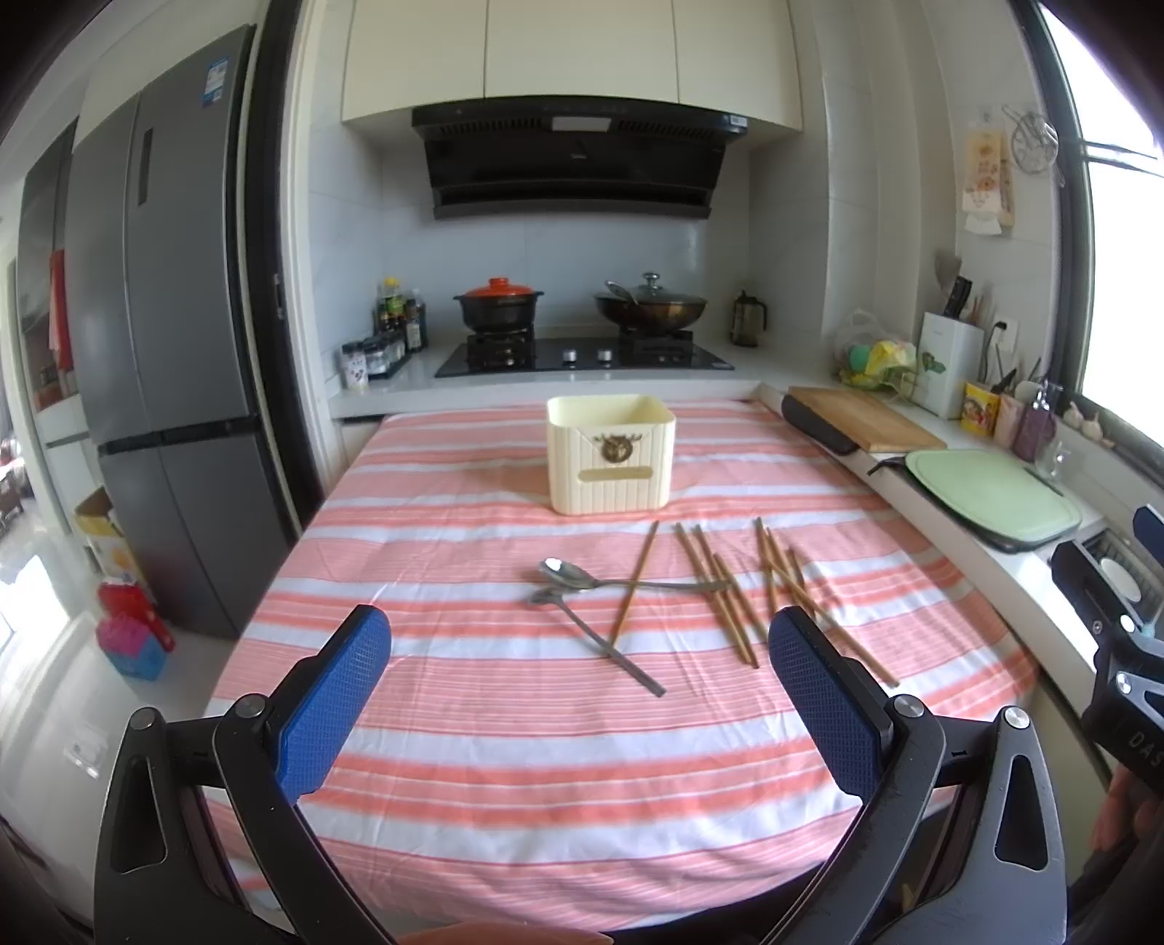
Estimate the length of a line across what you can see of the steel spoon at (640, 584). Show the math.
True span: about 16.9 cm
Edges: (542, 571), (700, 593)
Apparent span = sqrt((700 - 542)^2 + (593 - 571)^2) = 160 px
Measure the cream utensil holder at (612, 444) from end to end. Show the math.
True span: about 15.9 cm
Edges: (548, 455), (672, 453)
Apparent span = sqrt((672 - 548)^2 + (455 - 453)^2) = 124 px
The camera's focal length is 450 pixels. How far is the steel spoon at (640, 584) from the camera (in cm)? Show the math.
Depth = focal length * true span / apparent span = 450 * 16.9 / 160 = 47.5 cm
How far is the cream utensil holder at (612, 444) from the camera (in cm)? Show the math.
Depth = focal length * true span / apparent span = 450 * 15.9 / 124 = 57.7 cm
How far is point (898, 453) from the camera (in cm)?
62.1
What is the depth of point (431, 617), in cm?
42.2
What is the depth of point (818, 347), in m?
1.074
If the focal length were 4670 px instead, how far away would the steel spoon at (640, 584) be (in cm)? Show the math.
Depth = focal length * true span / apparent span = 4670 * 16.9 / 160 = 493.3 cm
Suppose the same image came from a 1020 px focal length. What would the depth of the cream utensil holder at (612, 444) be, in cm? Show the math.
Depth = focal length * true span / apparent span = 1020 * 15.9 / 124 = 130.8 cm
